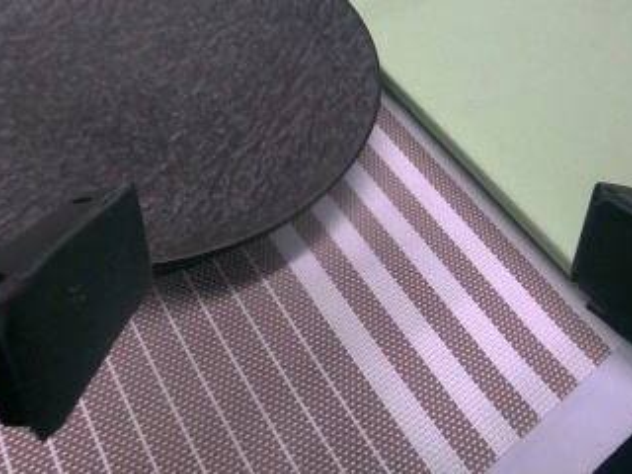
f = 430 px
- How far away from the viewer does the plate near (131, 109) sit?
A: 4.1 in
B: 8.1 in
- B: 8.1 in
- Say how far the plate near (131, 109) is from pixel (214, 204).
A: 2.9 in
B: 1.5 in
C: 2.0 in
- A: 2.9 in
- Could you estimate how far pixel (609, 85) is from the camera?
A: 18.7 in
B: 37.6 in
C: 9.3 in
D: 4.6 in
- C: 9.3 in
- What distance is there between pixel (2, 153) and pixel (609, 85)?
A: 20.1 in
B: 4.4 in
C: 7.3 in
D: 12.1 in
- D: 12.1 in
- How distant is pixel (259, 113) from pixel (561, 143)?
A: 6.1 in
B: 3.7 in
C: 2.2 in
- A: 6.1 in
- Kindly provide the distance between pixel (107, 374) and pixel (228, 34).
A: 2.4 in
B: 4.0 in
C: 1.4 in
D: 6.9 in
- D: 6.9 in
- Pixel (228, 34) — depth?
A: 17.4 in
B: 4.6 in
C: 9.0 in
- C: 9.0 in
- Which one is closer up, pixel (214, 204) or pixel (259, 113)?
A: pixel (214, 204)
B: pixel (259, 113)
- A: pixel (214, 204)
